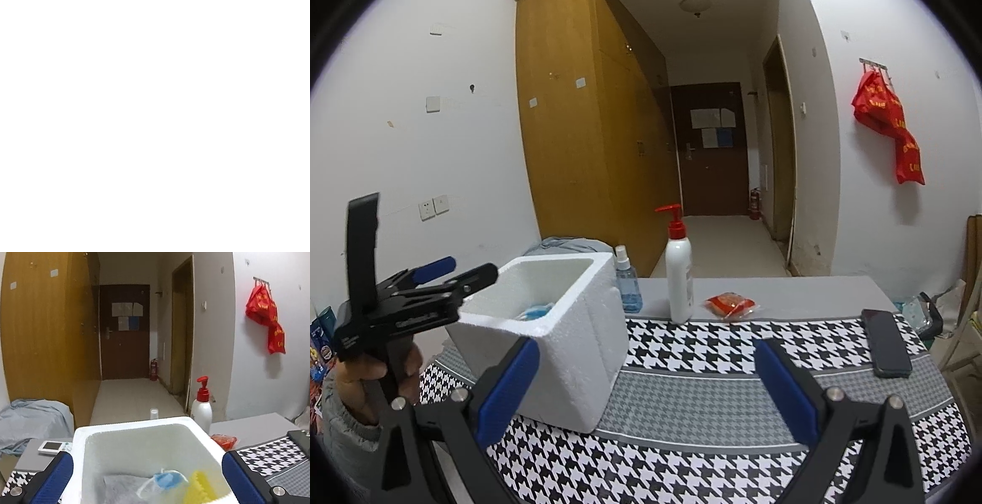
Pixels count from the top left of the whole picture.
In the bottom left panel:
Q1. Please give distance of the surface at [54, 440] from the yellow ridged sponge seen at [197, 489].
A1. Roughly 0.4 meters.

Q2. Please give distance of the surface at [157, 333] from the surface at [34, 386].
A2. Roughly 3.0 meters.

Q3. Please give distance of the surface at [292, 323] from the surface at [161, 392].
A3. Roughly 2.3 meters.

Q4. Please give distance of the surface at [144, 264] from the surface at [283, 313].
A4. Roughly 3.1 meters.

Q5. How far away does the yellow ridged sponge seen at [197, 489] sit from the point where this was shot?
A5. About 0.2 meters from the camera.

